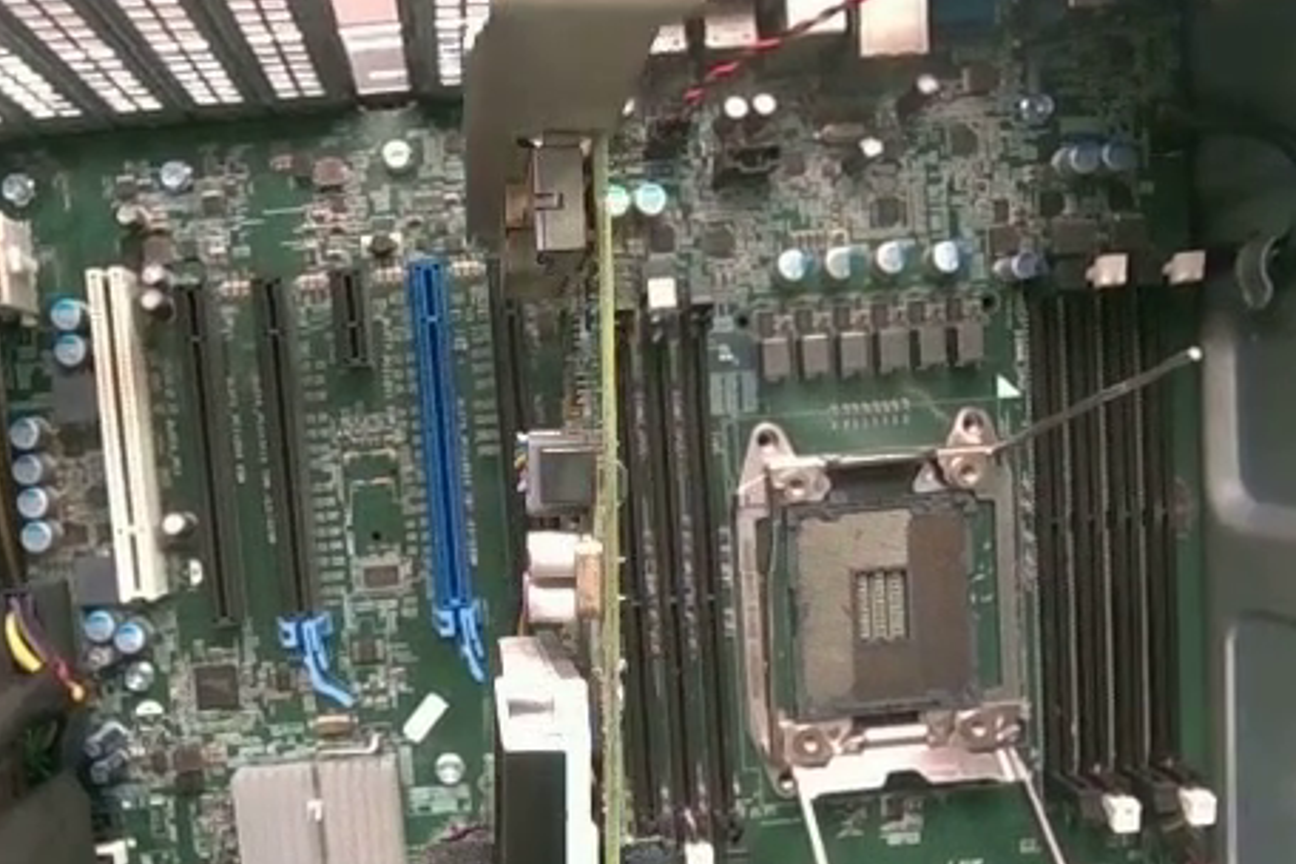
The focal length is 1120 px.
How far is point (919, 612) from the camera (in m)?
0.31
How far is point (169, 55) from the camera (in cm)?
24.5
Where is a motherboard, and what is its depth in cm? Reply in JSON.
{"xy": [302, 410], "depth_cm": 30.0}
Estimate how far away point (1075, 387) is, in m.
0.30
